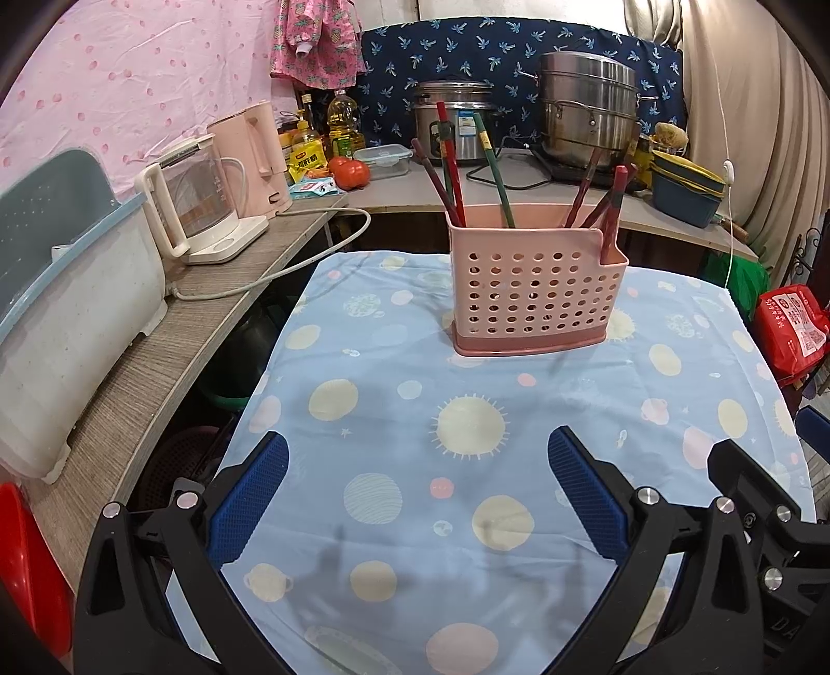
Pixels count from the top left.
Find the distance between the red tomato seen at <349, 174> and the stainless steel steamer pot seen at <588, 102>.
0.624 meters

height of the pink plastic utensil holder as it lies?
0.141 meters

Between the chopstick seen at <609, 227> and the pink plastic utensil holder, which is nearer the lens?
the chopstick

